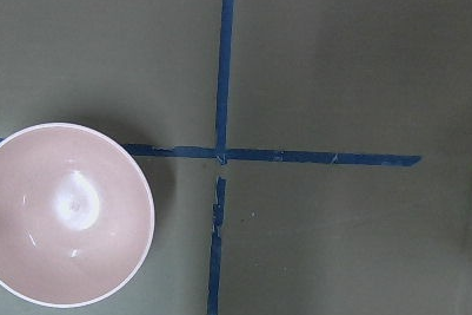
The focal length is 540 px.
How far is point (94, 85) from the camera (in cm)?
48.9
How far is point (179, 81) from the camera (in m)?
0.489
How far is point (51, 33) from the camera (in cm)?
48.1
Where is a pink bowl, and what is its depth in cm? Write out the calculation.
Pixel: (61, 207)
Endpoints: (60, 123), (60, 307)
Size in pixels = 307 - 123 = 184 px
Real size ~ 15.2 cm
Distance from the camera = focal length * real size / size in pixels = 540 * 15.2 / 184 = 44.6 cm
